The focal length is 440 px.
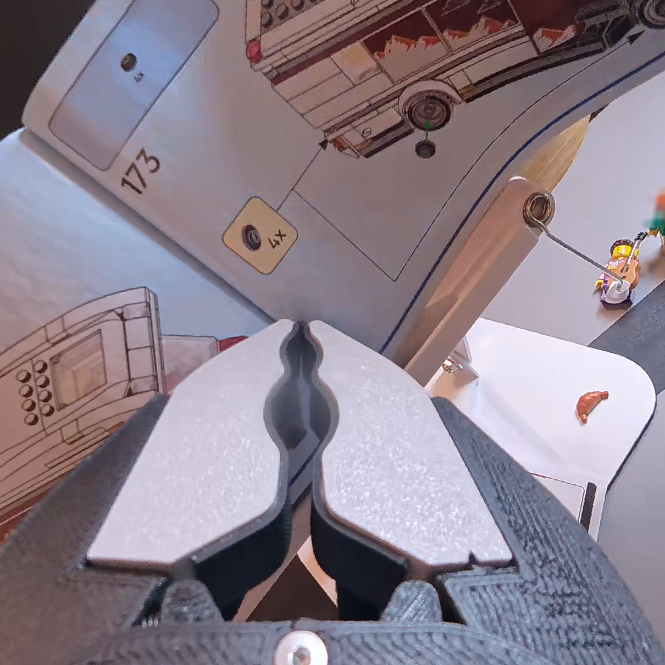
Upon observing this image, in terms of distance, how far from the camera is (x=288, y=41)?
12.5cm

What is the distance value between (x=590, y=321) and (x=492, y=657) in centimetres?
28.9

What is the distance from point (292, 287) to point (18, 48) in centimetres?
9.3

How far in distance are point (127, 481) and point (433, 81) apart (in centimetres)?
13.4

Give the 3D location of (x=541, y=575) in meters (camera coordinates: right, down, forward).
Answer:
(0.029, 0.035, 0.063)

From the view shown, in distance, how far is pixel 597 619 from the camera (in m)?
0.06

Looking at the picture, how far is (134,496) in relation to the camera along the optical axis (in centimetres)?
6.9

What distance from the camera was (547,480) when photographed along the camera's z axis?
252 mm

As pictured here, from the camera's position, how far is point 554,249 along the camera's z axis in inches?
13.44

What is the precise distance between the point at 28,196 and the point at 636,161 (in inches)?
15.01

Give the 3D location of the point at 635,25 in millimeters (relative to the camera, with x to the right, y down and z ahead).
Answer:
(81, -82, 131)

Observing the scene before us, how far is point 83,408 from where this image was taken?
0.13m

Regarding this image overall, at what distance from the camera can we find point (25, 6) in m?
0.11

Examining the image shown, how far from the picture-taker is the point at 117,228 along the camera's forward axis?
12.2 cm

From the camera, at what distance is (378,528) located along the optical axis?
0.07m

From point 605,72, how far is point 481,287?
6.8 centimetres

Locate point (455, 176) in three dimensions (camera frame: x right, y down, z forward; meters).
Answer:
(0.038, -0.048, 0.147)
